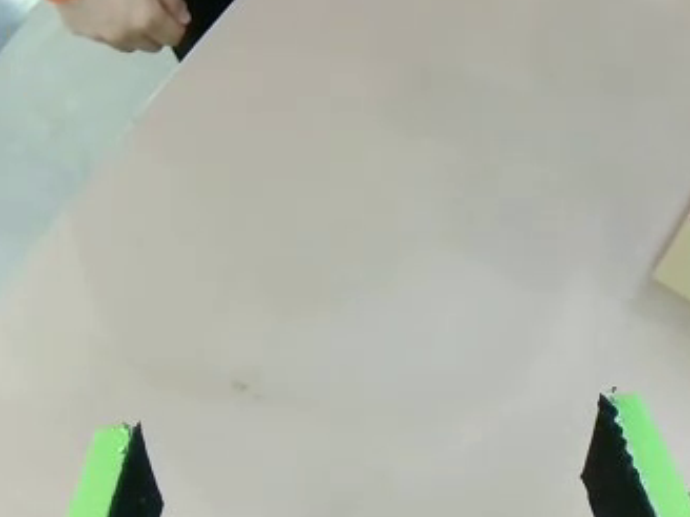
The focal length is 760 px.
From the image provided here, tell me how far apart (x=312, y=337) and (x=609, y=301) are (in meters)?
0.16

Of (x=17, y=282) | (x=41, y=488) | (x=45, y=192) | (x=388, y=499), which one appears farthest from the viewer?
(x=45, y=192)

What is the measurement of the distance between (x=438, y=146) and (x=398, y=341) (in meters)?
0.12

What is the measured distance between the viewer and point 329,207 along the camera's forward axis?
44.1 centimetres

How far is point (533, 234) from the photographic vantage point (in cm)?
41.4

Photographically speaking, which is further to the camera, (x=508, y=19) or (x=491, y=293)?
(x=508, y=19)

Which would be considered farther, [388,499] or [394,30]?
[394,30]

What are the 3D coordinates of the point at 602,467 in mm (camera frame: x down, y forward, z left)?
(39, 133, -48)

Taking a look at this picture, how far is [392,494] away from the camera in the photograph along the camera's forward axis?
38.8 cm

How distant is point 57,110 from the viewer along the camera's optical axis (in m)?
1.64

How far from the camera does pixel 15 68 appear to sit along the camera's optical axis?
1712 mm

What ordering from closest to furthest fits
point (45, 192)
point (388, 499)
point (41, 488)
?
point (388, 499), point (41, 488), point (45, 192)

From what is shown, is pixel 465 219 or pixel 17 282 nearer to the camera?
pixel 465 219

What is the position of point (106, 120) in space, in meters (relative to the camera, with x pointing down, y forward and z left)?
(-0.300, 1.595, 0.521)

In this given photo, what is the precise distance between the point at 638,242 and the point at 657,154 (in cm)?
5.5

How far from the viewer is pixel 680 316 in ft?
1.26

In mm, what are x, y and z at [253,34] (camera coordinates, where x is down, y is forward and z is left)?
(-148, 487, 60)

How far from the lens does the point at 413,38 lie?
463mm

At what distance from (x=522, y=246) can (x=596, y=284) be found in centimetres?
4.6

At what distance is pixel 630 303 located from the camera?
1.288 feet

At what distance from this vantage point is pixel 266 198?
0.45m

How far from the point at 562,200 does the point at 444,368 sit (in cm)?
11.5

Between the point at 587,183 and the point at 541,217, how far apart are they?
3.4 cm
